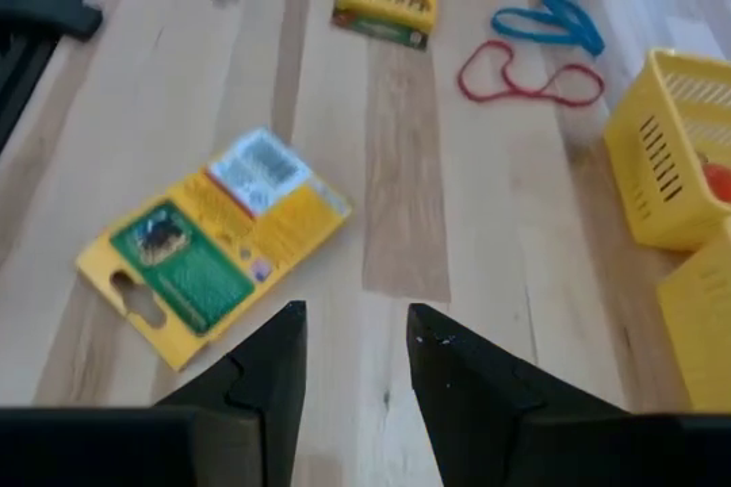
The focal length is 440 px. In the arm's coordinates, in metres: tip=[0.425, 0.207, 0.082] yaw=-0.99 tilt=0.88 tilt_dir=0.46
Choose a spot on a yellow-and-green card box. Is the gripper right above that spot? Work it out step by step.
Yellow-and-green card box: pixel (218, 236)
Spot straight below the gripper: (310, 392)
Error right in the picture ≈ -0.045 m
Error up in the picture ≈ 0.066 m
Picture right, in the arm's axes = (cos(yaw), sin(yaw)) = (cos(-0.99), sin(-0.99)) = (0.549, -0.836)
Picture up, in the arm's axes = (-sin(yaw), cos(yaw)) = (0.836, 0.549)
Move = error right × picture right + error up × picture up = -0.045 × (0.549, -0.836) + 0.066 × (0.836, 0.549) = (0.030, 0.074) m
Target = tip + move = (0.425, 0.207) + (0.030, 0.074) = (0.455, 0.281) m
Length of the move = √(0.030² + 0.074²) = 0.080 m
Lined up (within 0.02 m)? 0.080 ≥ 0.02, so no
